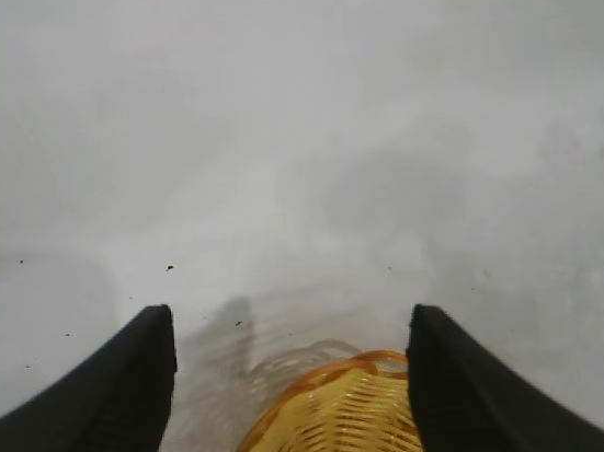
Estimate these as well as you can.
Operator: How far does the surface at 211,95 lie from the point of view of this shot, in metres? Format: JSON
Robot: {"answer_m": 0.275}
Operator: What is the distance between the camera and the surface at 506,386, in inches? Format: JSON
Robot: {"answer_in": 3.5}
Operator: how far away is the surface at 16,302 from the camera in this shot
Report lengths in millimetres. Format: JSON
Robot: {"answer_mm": 229}
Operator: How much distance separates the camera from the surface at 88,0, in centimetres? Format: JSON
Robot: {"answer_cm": 26.4}
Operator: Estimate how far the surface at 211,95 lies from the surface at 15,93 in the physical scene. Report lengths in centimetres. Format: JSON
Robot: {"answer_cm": 8.6}
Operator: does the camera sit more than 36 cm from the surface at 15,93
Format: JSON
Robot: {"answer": false}
